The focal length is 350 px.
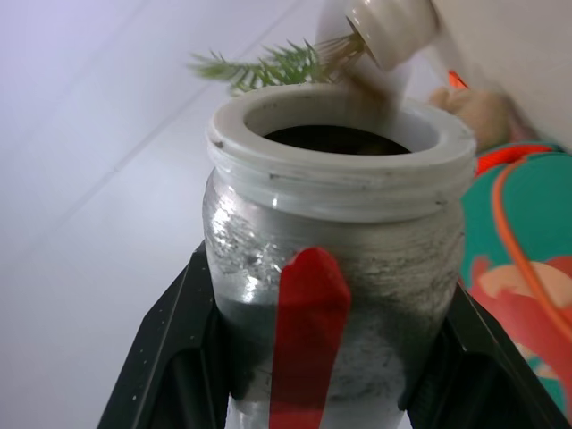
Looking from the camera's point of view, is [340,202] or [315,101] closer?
[340,202]

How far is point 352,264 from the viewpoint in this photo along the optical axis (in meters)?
0.054

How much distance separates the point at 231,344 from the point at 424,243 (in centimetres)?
3.8

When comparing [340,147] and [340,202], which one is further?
[340,147]

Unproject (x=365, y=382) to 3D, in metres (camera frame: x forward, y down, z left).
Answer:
(0.061, 0.029, -0.014)

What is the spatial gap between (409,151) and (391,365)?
0.040 m

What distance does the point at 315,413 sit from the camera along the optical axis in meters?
0.064

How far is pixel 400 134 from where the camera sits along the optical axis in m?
0.070

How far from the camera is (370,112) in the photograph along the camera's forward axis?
2.81 inches

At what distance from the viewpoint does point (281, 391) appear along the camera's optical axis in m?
0.062

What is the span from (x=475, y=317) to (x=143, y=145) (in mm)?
727

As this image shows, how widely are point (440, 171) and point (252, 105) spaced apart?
35 mm

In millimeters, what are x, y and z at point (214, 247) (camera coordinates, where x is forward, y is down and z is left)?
(61, 5, 12)

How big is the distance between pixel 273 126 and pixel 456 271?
43 mm

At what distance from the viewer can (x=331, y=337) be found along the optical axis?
0.056 meters

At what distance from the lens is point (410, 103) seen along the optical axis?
69mm

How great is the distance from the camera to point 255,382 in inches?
2.56

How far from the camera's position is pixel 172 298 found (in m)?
0.066

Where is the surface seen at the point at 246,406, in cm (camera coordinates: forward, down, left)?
(7.1, 3.9, 0.8)
